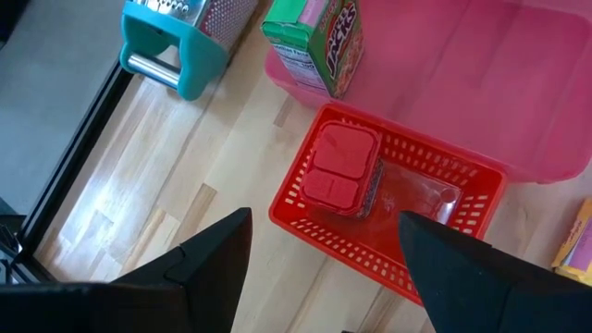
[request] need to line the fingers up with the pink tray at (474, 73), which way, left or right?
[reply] Right
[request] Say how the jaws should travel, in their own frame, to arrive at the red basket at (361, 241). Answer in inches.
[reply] Right by 1.9 inches, down by 4.1 inches, forward by 5.7 inches
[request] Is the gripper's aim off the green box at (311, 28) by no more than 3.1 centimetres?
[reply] No
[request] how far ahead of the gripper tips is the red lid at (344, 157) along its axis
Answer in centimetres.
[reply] 11.0 centimetres
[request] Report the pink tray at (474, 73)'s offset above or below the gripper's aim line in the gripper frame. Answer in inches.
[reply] Up by 1.8 inches
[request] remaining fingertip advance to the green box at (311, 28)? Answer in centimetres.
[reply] 13.1 centimetres
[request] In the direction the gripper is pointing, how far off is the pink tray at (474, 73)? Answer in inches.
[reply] 8.0 inches
